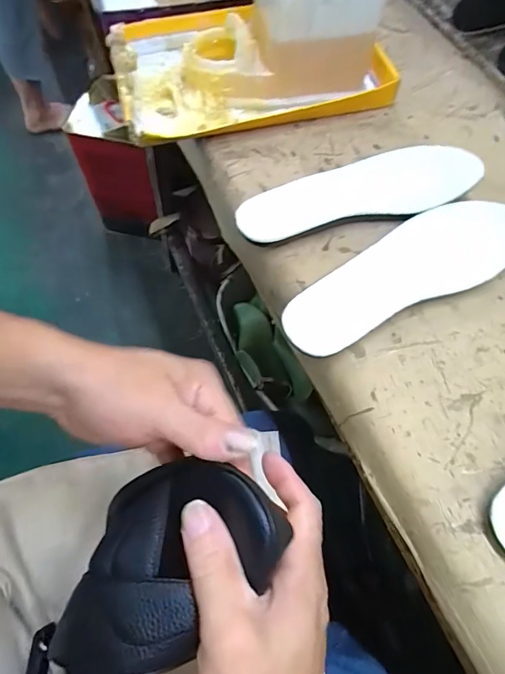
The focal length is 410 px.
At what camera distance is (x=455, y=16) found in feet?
1.885

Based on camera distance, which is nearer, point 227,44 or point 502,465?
point 502,465

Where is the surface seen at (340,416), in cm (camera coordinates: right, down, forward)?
(7.6, 6.9, 35.7)

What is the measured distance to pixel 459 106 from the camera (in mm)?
494

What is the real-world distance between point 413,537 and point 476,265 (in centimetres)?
23.7

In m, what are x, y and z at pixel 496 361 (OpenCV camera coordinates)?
(0.207, 0.021, 0.352)

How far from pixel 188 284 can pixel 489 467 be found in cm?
81.5

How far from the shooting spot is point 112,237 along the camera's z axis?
1.292 m

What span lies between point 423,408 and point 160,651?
24.4 centimetres

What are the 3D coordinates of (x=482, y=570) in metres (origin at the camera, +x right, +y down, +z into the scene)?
(0.155, 0.157, 0.279)

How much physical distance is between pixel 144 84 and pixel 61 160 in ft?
3.583

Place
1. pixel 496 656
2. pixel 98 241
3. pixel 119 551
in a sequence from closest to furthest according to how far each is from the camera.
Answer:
pixel 119 551 → pixel 496 656 → pixel 98 241

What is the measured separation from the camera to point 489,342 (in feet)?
1.181

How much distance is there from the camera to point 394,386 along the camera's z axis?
33.9cm

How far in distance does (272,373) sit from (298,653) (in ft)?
2.371

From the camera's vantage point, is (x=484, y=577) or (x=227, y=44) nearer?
(x=484, y=577)

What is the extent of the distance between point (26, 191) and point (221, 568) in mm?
1508

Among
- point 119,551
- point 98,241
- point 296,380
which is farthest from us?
point 98,241

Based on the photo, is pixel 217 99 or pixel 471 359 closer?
pixel 471 359

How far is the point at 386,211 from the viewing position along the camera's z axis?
39.9 centimetres

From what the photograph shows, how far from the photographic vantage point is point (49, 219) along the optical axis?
1354 millimetres

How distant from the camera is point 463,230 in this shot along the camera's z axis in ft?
1.272

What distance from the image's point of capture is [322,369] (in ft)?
1.200
